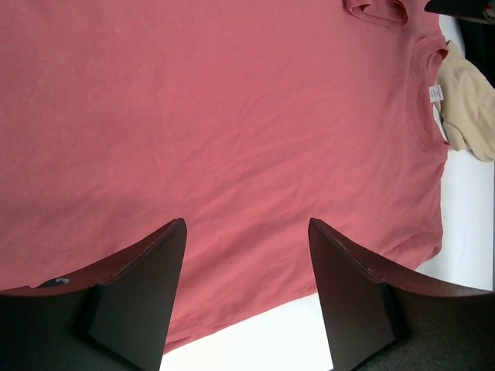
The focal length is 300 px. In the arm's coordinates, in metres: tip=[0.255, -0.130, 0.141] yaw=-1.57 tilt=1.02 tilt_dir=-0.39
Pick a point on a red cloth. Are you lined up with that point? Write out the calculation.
Red cloth: pixel (246, 119)
Spot straight below the gripper: (167, 213)
Error right in the image ≈ 0.078 m
Error up in the image ≈ 0.091 m
Image right, in the arm's axes = (cos(yaw), sin(yaw)) = (cos(-1.57), sin(-1.57)) = (0.001, -1.000)
Image up, in the arm's axes = (-sin(yaw), cos(yaw)) = (1.000, 0.001)
Move = error right × image right + error up × image up = 0.078 × (0.001, -1.000) + 0.091 × (1.000, 0.001) = (0.091, -0.078) m
Goal = tip + move = (0.255, -0.130) + (0.091, -0.078) = (0.346, -0.208) m
Distance to move = √(0.091² + (-0.078)²) = 0.120 m
Lined up (within 0.02 m)? 0.120 ≥ 0.02, so no
